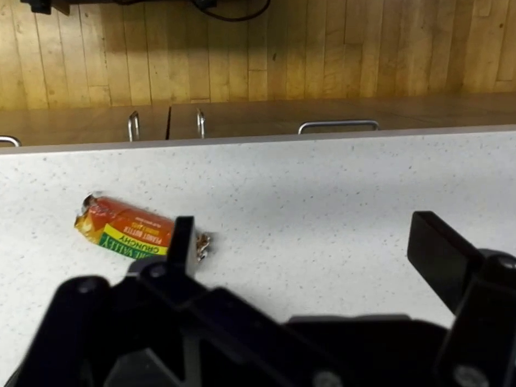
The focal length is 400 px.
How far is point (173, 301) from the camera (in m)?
0.099
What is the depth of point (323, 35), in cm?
120.0
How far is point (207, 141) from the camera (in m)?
0.373
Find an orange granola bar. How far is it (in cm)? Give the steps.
Position in the image: (128, 225)
Opposite edges: (115, 251), (131, 206)
Size in pixels = sqrt((131 - 115)^2 + (251 - 206)^2) = 48 px
True size: about 4.2 cm
Depth = focal length * true size / size in pixels = 400 * 4.2 / 48 = 35.0 cm
